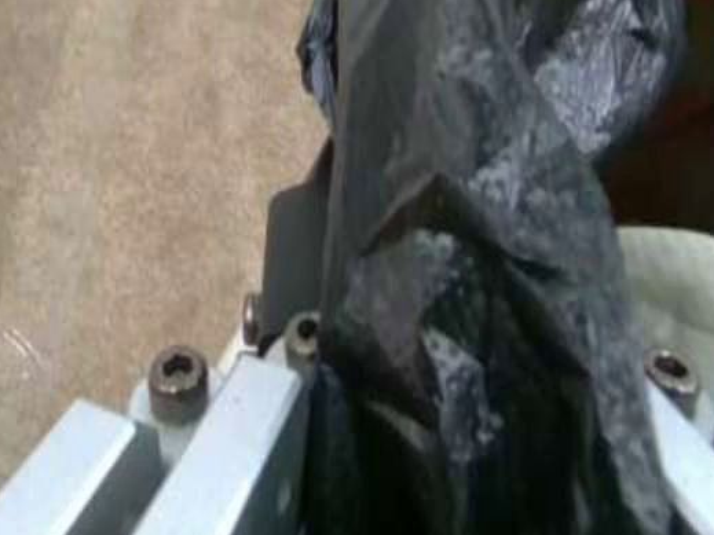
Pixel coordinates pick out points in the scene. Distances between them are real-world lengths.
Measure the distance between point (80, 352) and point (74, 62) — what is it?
0.28 meters

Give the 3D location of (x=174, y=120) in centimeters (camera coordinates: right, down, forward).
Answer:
(-19.6, -11.8, 69.8)

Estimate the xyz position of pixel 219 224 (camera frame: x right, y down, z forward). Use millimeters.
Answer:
(-134, -32, 646)

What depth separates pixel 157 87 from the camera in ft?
2.34

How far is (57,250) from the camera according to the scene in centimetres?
56.8

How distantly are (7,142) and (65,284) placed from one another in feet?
0.46

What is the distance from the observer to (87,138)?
64.4cm

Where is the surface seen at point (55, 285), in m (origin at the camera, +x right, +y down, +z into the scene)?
(-0.254, 0.011, 0.551)

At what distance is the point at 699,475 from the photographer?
0.266ft

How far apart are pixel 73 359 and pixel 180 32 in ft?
1.19

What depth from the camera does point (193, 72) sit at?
746 millimetres

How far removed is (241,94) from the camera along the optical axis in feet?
2.47

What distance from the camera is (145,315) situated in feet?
1.86

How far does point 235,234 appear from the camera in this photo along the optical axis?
2.121 feet

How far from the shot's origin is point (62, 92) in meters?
0.66
